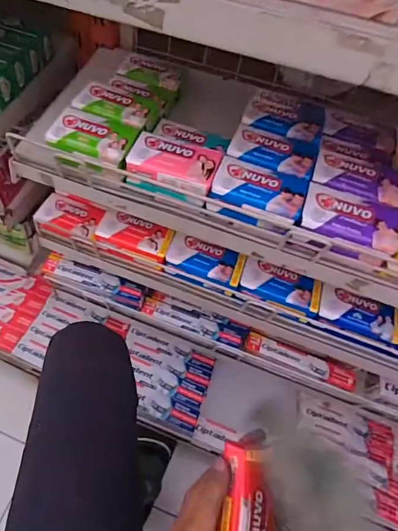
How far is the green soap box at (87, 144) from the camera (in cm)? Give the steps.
Edges: (46, 130), (126, 156)
Actual span ≈ 8.4 cm
Apparent span = √((126 − 46)² + (156 − 130)²) = 84 px
Focal length ≈ 380 px
Distance from the camera = focal length × actual span ÷ apparent span = 380 × 8.4 ÷ 84 = 38.0 cm
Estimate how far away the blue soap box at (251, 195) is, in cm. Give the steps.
Edges: (212, 181), (302, 209)
Actual span ≈ 9.0 cm
Apparent span = √((302 − 212)² + (209 − 181)²) = 94 px
Distance from the camera = focal length × actual span ÷ apparent span = 380 × 9.0 ÷ 94 = 36.4 cm
